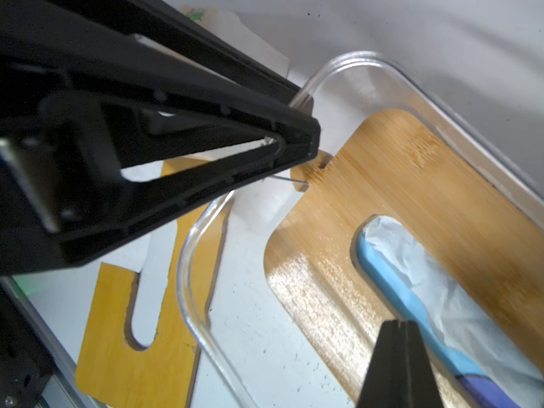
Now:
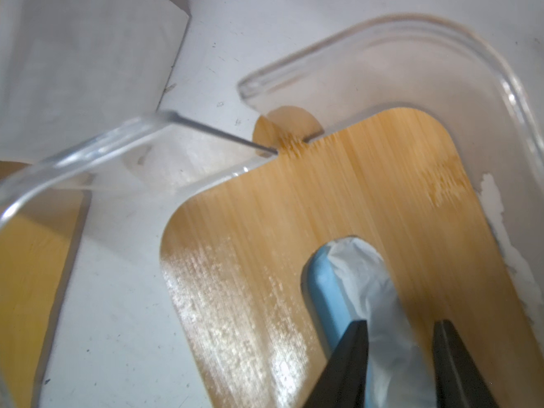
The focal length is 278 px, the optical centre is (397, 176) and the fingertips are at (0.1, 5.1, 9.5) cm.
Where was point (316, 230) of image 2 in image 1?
[348, 221]
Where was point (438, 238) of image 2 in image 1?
[432, 188]
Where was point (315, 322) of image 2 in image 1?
[371, 284]
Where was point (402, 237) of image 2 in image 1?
[406, 200]
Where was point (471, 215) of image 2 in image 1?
[450, 161]
